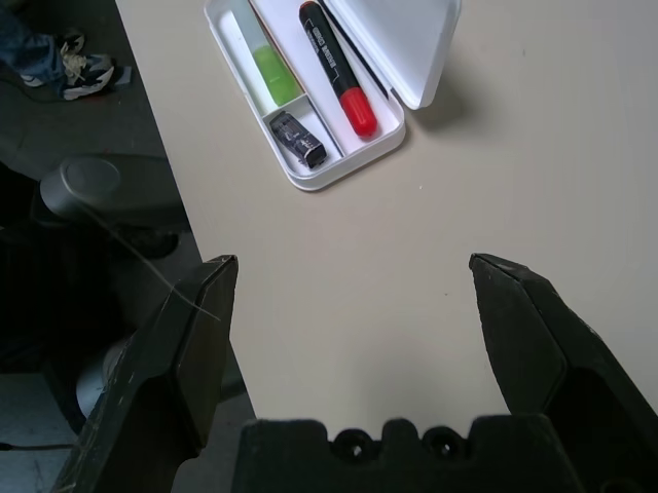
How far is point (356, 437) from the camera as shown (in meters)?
0.060

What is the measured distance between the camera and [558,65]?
265mm

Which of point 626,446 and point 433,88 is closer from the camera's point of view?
point 626,446

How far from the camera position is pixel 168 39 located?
1.104ft

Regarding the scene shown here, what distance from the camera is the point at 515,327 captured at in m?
0.096

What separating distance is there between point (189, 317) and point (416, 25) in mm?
213

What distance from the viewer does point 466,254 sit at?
0.236 metres

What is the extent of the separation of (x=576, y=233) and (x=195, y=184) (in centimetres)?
24.3

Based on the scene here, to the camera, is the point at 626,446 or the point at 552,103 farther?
the point at 552,103

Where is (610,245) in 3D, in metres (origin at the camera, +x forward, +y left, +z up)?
(0.221, -0.159, 0.000)

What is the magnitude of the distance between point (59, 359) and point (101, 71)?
1.262 meters

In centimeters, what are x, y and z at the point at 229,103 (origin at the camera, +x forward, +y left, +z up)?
(30.3, 7.0, 10.7)

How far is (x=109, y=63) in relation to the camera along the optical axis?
4.351 ft

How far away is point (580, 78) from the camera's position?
0.846ft

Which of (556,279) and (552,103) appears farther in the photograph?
(552,103)

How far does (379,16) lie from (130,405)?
269 millimetres

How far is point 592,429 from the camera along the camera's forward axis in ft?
0.241

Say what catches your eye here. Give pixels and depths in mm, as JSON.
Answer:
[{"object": "marker", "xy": [335, 63], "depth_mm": 280}]
